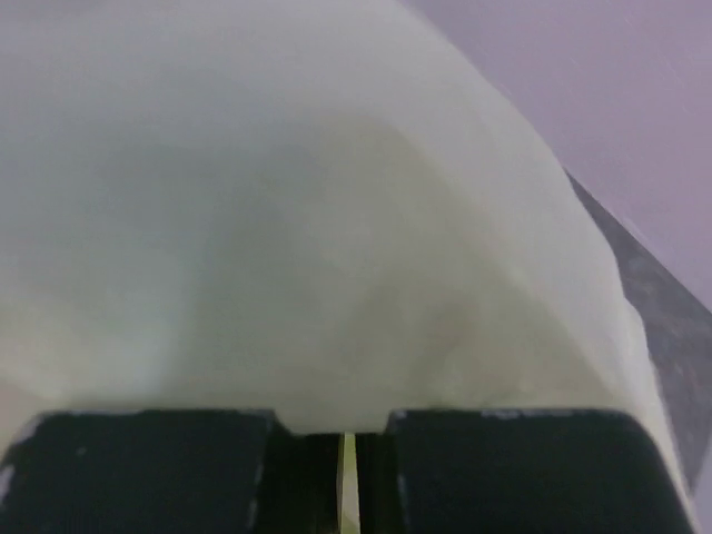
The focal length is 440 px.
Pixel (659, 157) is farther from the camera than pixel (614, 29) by seven centimetres.
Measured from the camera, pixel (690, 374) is forty-five centimetres away.
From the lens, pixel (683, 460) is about forty-five centimetres away.
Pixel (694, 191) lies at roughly thirty-two centimetres from the camera.
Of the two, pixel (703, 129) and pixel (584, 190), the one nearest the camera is pixel (703, 129).
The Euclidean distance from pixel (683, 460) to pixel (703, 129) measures thirty-six centimetres.
